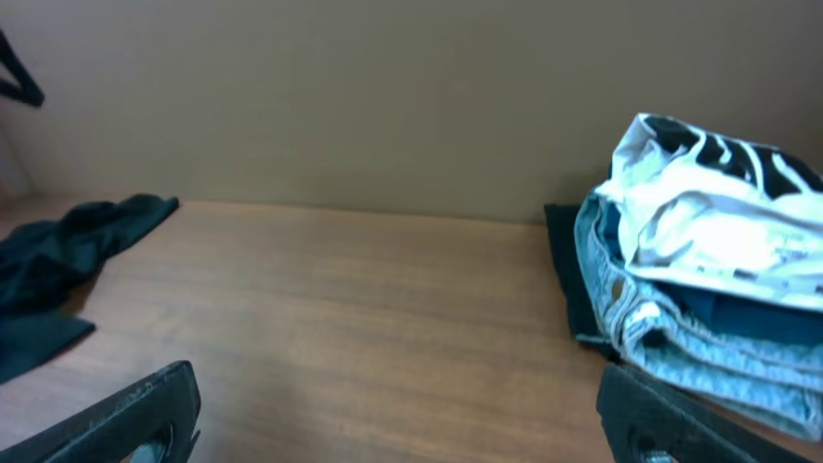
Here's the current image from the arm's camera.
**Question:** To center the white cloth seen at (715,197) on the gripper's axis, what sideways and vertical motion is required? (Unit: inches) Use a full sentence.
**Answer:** In gripper coordinates, pointing the fingers straight at the white cloth seen at (715,197) calls for a shift of 9.6 in to the right and 1.6 in down.

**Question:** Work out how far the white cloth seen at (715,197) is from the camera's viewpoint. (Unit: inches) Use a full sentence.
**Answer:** The white cloth seen at (715,197) has a depth from the camera of 13.0 in.

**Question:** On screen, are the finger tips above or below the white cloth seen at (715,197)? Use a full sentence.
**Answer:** In the 2D image, the finger tips are below the white cloth seen at (715,197).

